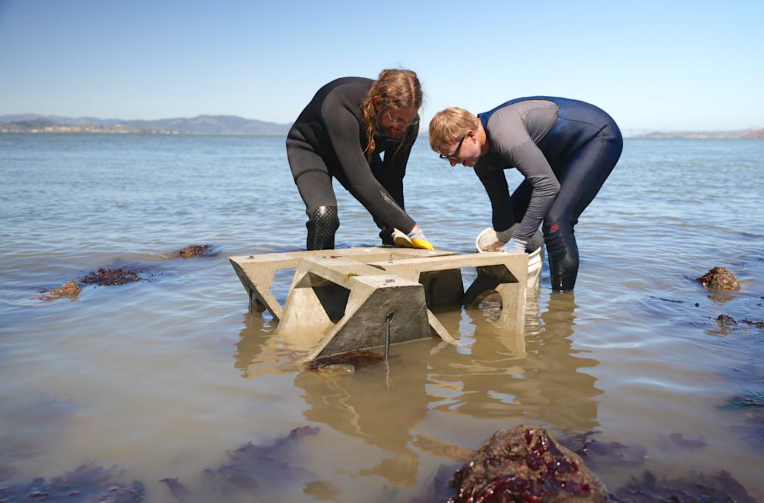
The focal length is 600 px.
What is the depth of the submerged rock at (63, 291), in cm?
519.1
